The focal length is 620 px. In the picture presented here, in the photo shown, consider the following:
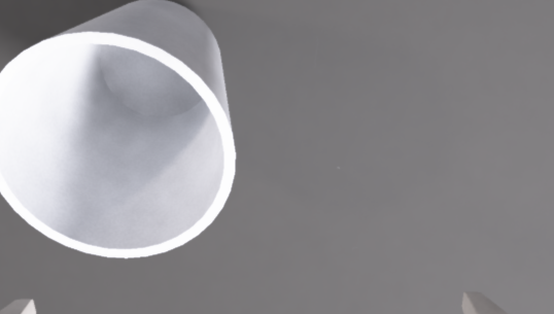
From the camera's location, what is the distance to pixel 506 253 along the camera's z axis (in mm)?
292

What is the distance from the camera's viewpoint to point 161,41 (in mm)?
171

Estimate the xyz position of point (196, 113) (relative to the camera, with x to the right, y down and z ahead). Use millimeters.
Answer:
(-32, -17, 248)

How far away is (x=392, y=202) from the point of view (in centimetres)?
27.9

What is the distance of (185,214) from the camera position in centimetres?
19.7

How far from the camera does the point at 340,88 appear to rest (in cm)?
25.4

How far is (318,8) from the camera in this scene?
240 mm

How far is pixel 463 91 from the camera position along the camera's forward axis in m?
0.255

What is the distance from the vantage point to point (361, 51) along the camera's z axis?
0.812 feet

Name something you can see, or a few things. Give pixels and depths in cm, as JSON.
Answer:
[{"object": "cup", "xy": [115, 132], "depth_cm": 23.9}]

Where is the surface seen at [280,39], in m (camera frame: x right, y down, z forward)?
(0.001, -0.046, 0.245)
